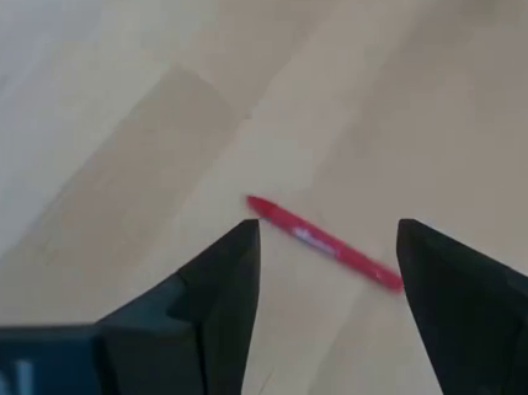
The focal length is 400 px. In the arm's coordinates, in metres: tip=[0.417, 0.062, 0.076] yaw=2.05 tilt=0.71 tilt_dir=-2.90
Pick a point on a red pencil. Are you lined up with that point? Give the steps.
Red pencil: pixel (288, 222)
Spot straight below the gripper: (282, 267)
Offset right in the image ≈ 0.002 m
Offset up in the image ≈ 0.021 m
Image right, in the arm's axes = (cos(yaw), sin(yaw)) = (cos(2.05), sin(2.05)) = (-0.461, 0.887)
Image up, in the arm's axes = (-sin(yaw), cos(yaw)) = (-0.887, -0.461)
Move = offset right * image right + offset up * image up = 0.002 * (-0.461, 0.887) + 0.021 * (-0.887, -0.461) = (-0.020, -0.008) m
New position = tip + move = (0.417, 0.062) + (-0.020, -0.008) = (0.397, 0.054) m
Length of the move = sqrt((-0.020)^2 + (-0.008)^2) = 0.022 m
Lined up (within 0.02 m)? 0.022 >= 0.02, so no
